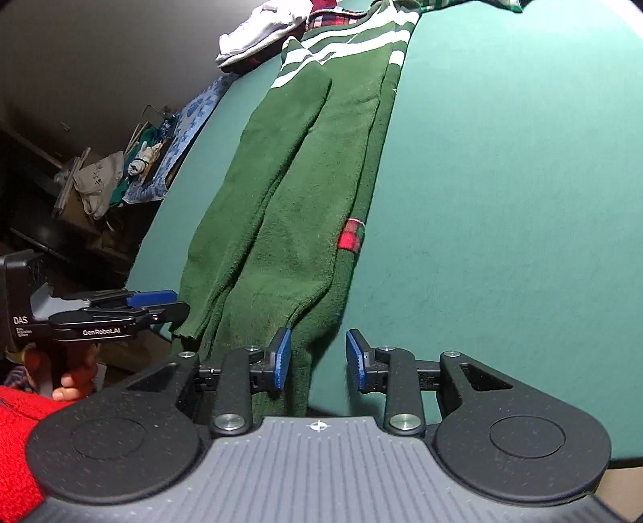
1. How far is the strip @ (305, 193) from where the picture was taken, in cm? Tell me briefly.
Close to 23.3 centimeters.
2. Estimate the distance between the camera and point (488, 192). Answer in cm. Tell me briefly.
Around 16.2 centimeters.
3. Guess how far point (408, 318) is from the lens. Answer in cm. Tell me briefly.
Close to 16.3 centimeters.
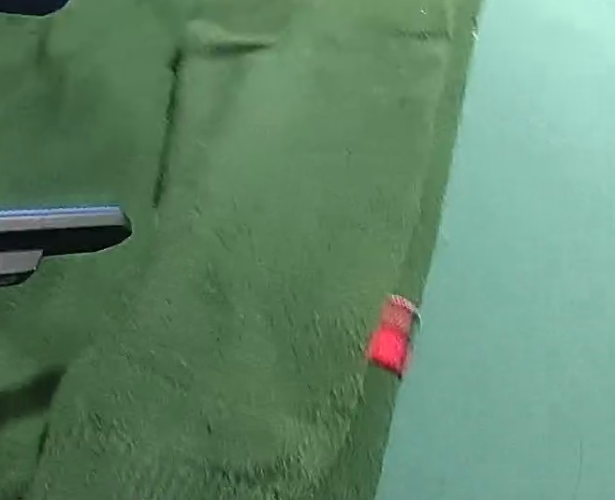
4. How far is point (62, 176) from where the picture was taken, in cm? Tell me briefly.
Close to 26.3 centimeters.
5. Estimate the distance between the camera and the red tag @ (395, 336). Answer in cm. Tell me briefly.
Around 20.2 centimeters.
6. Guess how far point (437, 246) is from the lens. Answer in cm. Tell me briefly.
Close to 23.7 centimeters.
